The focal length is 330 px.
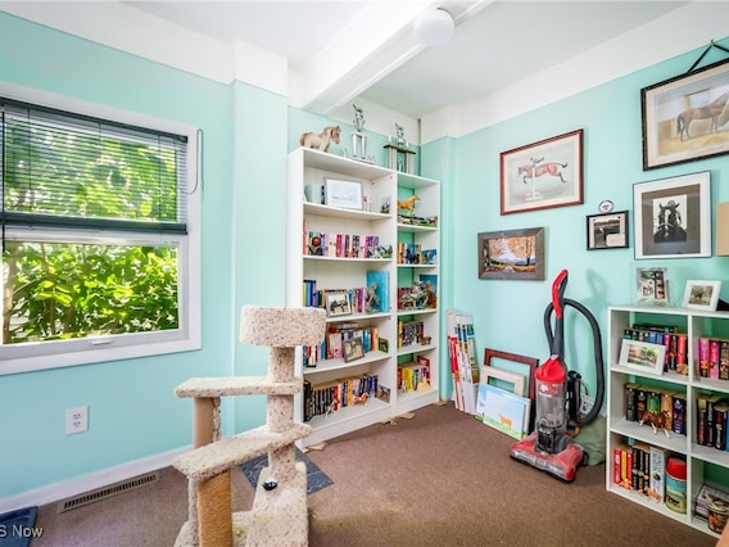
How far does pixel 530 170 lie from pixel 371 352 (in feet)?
6.14

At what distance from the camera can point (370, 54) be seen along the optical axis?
6.25ft

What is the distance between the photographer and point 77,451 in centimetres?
185

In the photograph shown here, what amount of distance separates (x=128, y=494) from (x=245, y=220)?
1620 millimetres

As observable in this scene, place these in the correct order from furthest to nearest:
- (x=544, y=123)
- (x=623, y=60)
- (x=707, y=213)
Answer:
(x=544, y=123) → (x=623, y=60) → (x=707, y=213)

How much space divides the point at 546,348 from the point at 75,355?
2.90 meters

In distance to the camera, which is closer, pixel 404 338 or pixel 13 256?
pixel 13 256

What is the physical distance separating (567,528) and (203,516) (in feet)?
5.05

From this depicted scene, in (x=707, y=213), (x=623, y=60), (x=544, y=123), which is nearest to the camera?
(x=707, y=213)

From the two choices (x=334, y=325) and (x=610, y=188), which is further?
(x=334, y=325)

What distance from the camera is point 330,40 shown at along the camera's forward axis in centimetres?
217

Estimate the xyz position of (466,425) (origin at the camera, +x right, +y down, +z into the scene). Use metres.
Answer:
(0.78, 1.14, 2.47)

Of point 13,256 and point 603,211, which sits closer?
point 13,256

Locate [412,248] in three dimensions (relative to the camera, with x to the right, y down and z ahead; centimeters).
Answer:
(44, -22, 297)

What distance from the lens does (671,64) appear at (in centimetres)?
180

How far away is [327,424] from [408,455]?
59 cm

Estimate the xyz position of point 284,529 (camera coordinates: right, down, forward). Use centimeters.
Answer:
(-28, 91, 120)

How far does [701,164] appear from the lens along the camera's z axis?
1.71m

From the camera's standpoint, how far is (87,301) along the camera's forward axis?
6.36ft

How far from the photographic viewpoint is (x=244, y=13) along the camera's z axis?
77.3 inches

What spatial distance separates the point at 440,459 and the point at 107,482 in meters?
1.88

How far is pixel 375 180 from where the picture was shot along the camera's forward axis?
2874mm

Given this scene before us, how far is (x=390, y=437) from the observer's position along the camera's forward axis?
2.33 m
